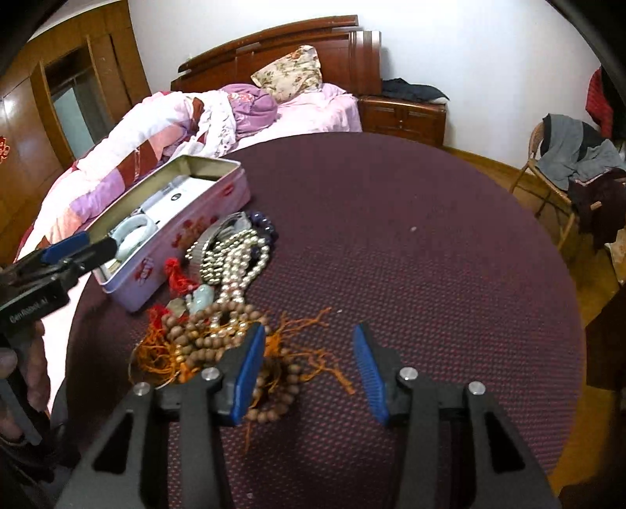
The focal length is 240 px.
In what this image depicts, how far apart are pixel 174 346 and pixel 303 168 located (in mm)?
267

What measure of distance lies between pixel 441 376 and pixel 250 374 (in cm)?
11.7

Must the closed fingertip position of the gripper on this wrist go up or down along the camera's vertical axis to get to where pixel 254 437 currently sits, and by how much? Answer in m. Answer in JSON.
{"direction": "down", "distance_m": 0.066}

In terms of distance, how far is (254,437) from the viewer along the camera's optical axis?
115 millimetres

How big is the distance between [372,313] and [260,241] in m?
0.112

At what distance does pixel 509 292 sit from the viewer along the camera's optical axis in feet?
0.472

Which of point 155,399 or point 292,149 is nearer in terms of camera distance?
point 155,399

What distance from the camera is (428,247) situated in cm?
19.0

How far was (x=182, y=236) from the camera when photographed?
8.31 inches

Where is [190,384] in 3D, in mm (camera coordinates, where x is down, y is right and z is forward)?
(39, -38, 66)

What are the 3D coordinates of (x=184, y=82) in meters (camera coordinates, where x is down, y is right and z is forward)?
(-1.789, -1.174, 1.576)

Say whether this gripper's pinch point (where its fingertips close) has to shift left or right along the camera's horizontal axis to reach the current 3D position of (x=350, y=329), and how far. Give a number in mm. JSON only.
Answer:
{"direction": "right", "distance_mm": 29}

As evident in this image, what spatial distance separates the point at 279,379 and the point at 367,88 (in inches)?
64.15

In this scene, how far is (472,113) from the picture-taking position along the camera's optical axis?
1.133 metres

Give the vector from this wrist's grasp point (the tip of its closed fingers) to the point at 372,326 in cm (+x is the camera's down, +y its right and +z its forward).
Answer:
(0.4, 4.4, 2.5)

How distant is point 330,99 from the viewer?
113.9 centimetres

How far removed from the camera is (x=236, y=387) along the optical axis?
70 mm

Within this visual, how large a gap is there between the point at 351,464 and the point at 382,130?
1561 millimetres

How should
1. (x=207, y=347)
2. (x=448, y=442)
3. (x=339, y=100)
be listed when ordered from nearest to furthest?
(x=448, y=442) < (x=207, y=347) < (x=339, y=100)

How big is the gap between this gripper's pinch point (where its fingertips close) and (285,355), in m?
0.030

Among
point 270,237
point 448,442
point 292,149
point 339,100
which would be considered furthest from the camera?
point 339,100

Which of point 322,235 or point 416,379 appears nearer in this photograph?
point 416,379

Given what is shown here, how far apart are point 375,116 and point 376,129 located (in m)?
0.092

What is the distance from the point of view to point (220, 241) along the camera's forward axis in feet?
0.669

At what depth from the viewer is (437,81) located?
109.0 centimetres

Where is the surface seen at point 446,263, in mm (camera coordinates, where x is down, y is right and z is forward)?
(-3, 118, 176)
